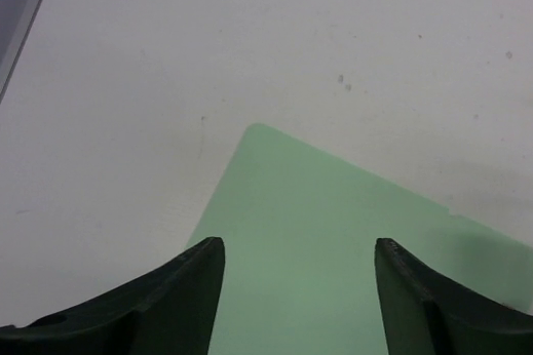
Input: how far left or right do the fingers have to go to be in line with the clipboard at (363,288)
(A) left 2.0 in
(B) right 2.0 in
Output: (B)
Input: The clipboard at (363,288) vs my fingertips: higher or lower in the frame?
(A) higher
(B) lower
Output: (B)
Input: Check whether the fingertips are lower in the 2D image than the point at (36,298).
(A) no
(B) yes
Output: (A)
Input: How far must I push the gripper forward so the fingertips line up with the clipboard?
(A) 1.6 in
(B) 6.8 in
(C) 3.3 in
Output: (C)
